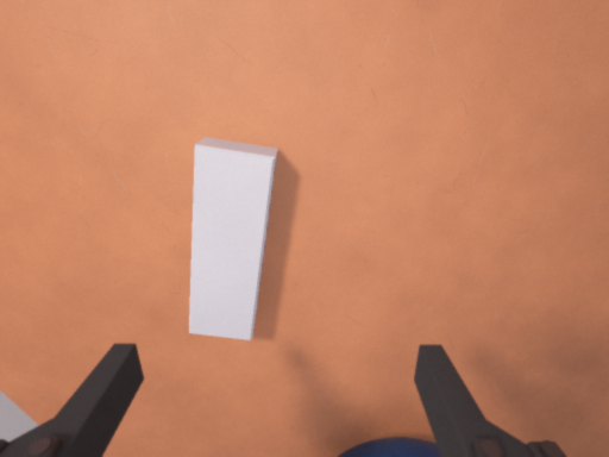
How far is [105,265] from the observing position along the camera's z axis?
0.750 ft

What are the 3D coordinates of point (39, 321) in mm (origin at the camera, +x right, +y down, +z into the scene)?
(-186, 66, 247)

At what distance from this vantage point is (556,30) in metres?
0.175

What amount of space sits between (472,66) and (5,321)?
1.112 feet

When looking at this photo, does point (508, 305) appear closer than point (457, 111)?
No

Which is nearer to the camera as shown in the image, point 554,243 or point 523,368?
point 554,243

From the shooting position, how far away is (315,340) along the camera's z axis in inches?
10.11

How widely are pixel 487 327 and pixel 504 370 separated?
0.048m

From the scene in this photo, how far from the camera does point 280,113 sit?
0.190m

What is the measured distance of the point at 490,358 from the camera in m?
0.266

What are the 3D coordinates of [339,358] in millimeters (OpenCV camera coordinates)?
(26, 98, 264)

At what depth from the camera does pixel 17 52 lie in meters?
0.177

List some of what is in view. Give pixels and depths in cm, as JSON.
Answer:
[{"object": "block", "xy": [228, 235], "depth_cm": 19.4}]

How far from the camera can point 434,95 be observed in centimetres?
18.7

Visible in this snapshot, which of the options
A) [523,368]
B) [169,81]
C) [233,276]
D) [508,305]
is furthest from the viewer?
[523,368]

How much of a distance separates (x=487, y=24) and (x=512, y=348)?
21.9 cm

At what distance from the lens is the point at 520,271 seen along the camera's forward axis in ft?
0.766
